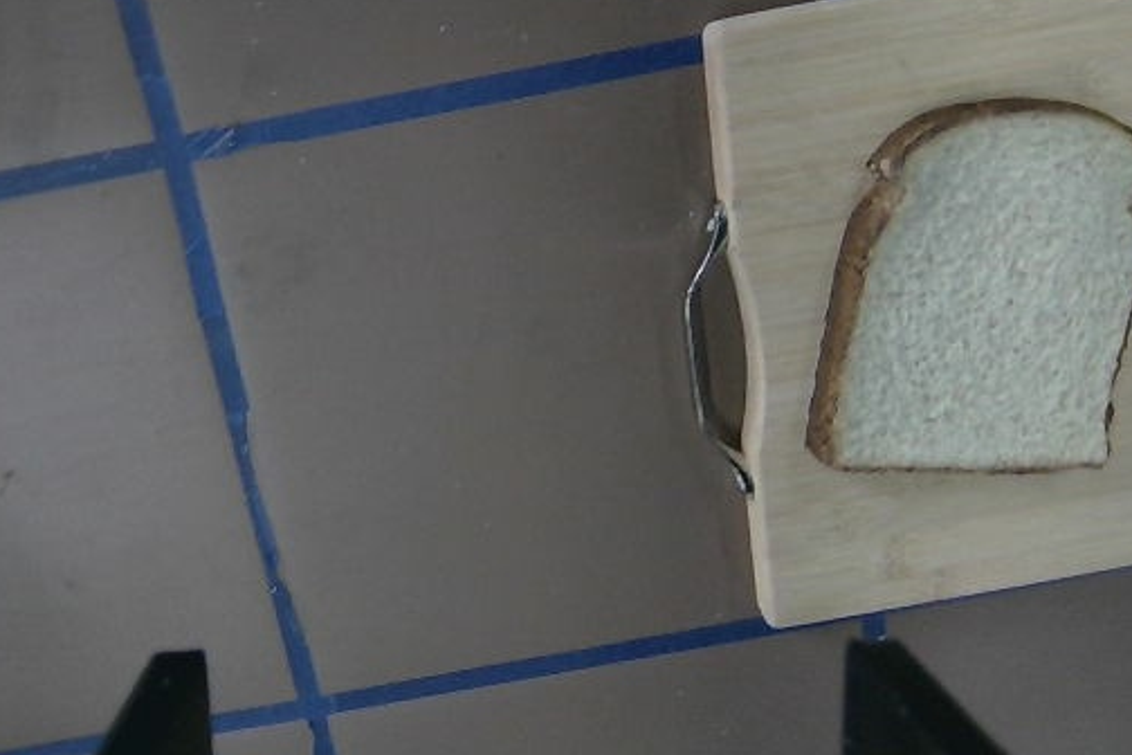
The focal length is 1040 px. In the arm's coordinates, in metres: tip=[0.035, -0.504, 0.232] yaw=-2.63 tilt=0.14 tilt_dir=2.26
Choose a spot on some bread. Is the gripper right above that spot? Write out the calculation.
Bread: pixel (993, 255)
Where the gripper would land: (458, 290)
Error right in the picture ~ 0.183 m
Error up in the picture ~ 0.013 m
Picture right, in the arm's axes = (cos(yaw), sin(yaw)) = (cos(-2.63), sin(-2.63)) = (-0.872, -0.490)
Picture up, in the arm's axes = (-sin(yaw), cos(yaw)) = (0.490, -0.872)
Move = error right * picture right + error up * picture up = 0.183 * (-0.872, -0.490) + 0.013 * (0.490, -0.872) = (-0.153, -0.101) m
Target = tip + move = (0.035, -0.504) + (-0.153, -0.101) = (-0.118, -0.605) m
Distance to move = sqrt((-0.153)**2 + (-0.101)**2) = 0.183 m
Lined up (within 0.02 m)? 0.183 >= 0.02, so no
